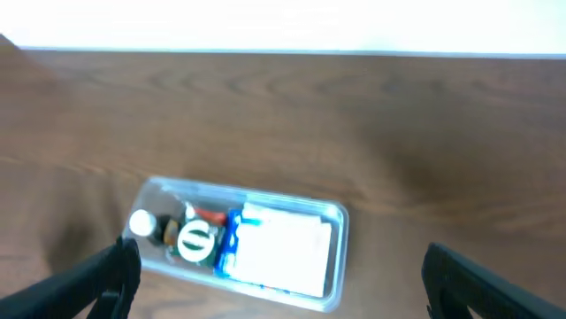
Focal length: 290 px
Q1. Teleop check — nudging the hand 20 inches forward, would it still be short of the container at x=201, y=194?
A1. Nope

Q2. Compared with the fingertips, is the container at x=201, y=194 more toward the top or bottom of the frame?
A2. Top

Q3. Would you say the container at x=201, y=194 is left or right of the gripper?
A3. Left

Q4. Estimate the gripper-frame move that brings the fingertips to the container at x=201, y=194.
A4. Left 5.2 inches, down 7.0 inches, forward 13.1 inches

